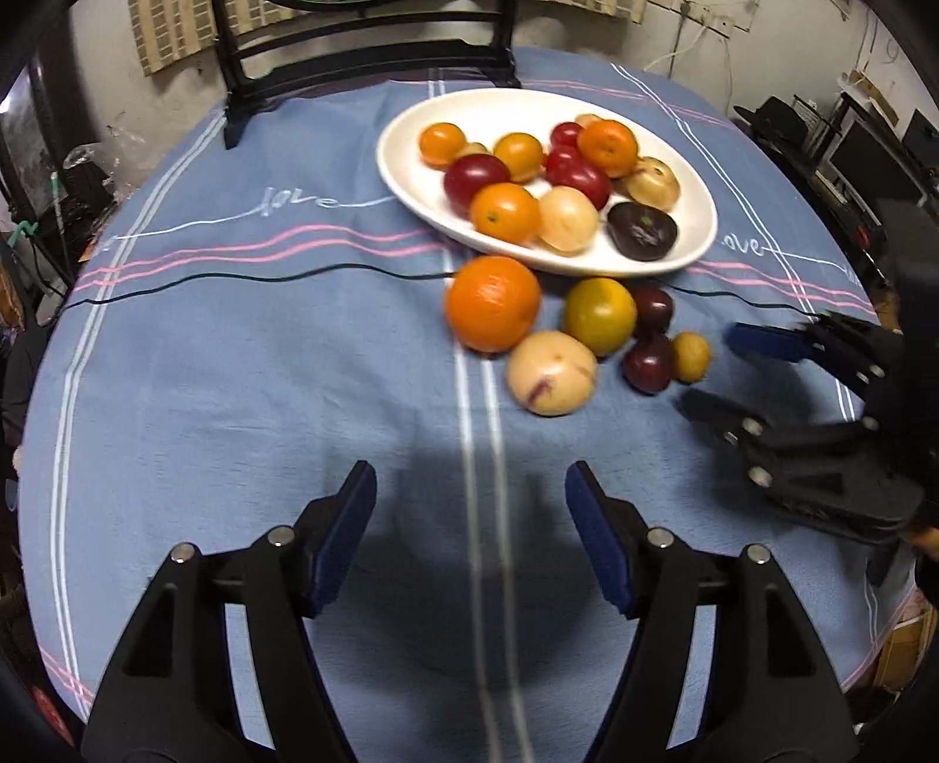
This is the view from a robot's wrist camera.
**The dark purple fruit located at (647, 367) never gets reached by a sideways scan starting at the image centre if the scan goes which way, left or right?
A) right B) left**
B)

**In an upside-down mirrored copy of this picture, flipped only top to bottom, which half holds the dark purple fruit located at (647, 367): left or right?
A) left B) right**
B)

